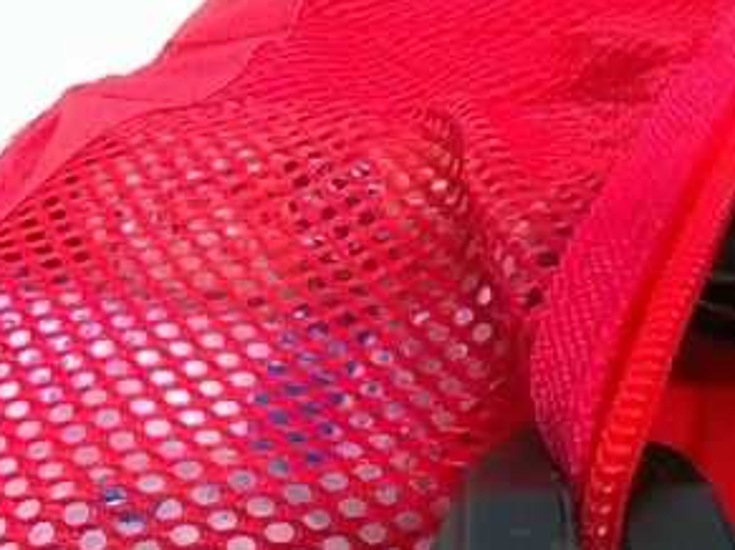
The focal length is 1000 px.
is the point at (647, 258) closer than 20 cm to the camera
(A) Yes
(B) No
A
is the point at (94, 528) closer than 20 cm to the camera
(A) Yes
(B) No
A
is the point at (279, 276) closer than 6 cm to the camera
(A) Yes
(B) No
B
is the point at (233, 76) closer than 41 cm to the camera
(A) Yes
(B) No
A
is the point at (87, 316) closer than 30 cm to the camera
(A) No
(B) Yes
B
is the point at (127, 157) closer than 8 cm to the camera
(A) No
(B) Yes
A
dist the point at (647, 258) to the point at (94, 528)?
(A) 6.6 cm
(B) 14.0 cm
A
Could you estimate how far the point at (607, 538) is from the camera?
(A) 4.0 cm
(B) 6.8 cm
B
